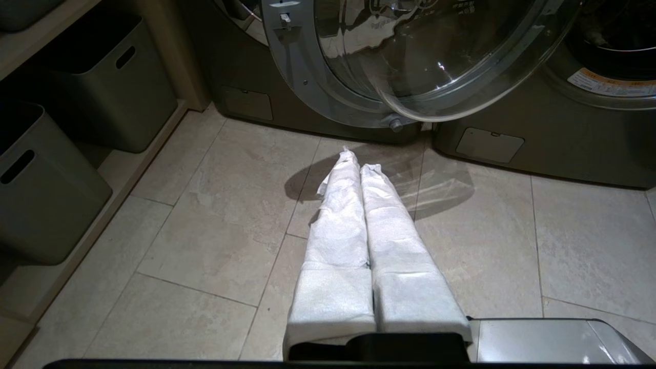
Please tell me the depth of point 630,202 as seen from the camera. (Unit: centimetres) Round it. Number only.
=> 102
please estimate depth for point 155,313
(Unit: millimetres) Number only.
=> 849
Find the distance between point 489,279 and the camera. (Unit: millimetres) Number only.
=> 889
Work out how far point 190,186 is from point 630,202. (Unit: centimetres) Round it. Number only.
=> 138
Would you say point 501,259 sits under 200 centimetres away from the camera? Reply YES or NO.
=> YES
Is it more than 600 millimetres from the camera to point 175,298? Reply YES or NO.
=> YES
